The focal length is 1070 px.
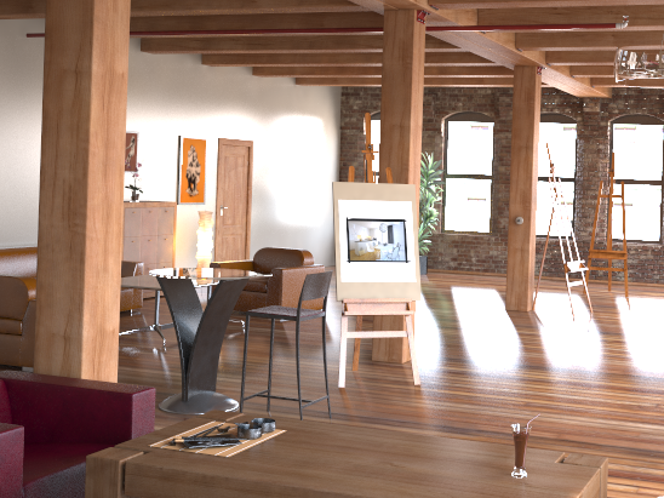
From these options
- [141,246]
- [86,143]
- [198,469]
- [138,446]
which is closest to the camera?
[198,469]

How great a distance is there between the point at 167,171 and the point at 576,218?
717cm

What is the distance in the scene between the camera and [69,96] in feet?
17.4

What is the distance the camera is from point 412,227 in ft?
28.4

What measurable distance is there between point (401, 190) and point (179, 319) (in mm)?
2249

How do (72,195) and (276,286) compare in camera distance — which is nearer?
(72,195)

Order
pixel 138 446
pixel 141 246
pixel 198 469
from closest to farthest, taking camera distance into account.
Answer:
1. pixel 198 469
2. pixel 138 446
3. pixel 141 246

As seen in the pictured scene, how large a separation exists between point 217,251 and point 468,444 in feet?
38.7

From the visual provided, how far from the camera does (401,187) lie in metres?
8.69

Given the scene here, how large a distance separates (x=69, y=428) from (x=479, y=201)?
14.3 meters

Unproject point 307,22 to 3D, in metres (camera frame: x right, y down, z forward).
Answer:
(-0.26, -2.38, 11.22)

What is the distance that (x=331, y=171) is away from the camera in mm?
19340

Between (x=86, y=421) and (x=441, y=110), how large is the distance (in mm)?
14383

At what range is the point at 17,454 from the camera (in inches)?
168

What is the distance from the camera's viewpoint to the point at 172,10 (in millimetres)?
10183

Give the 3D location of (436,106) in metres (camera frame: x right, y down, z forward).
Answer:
(1.85, -2.53, 18.77)

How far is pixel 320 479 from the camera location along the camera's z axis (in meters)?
3.79

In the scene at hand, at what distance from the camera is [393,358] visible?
941cm

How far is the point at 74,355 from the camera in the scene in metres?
5.35

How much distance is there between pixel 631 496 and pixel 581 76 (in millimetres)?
9974

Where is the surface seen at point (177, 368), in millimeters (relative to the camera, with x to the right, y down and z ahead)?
(-1244, 966, 8917)

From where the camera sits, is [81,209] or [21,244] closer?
[81,209]

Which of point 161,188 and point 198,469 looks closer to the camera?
point 198,469
